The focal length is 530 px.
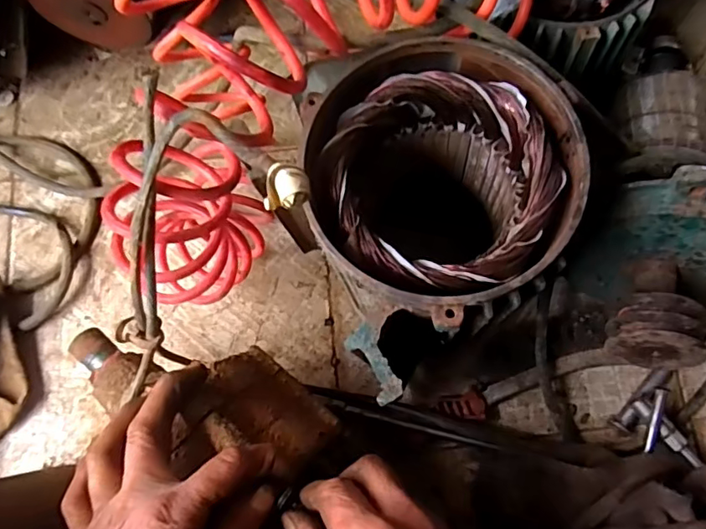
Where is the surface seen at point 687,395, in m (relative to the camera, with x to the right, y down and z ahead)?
(0.296, 0.116, 0.447)

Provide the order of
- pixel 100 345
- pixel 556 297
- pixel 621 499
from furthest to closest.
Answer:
1. pixel 556 297
2. pixel 100 345
3. pixel 621 499

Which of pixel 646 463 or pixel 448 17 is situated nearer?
pixel 448 17

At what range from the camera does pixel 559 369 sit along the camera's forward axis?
44.9cm

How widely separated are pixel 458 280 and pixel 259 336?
25.5 centimetres

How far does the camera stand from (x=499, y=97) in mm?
323

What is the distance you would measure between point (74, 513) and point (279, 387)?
13.8 centimetres

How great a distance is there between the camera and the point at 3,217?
554 mm

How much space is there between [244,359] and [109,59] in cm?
39.4

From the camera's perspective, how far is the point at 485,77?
343 millimetres

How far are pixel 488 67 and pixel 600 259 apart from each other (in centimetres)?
17.7

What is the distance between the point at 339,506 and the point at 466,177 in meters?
0.263

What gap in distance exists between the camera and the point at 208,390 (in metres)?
0.350

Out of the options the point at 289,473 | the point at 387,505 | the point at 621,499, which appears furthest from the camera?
the point at 621,499

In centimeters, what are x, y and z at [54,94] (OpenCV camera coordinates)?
(-31.1, -17.8, 58.8)

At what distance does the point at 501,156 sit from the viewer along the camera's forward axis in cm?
35.8

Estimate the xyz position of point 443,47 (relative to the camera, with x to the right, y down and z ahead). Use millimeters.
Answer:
(57, -135, 329)

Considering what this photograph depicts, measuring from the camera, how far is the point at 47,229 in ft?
1.796

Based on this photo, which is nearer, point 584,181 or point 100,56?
point 584,181

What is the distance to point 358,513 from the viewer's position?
0.269 m

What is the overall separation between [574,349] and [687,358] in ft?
0.320

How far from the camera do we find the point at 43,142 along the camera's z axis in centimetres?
57.1

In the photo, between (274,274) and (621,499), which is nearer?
(621,499)
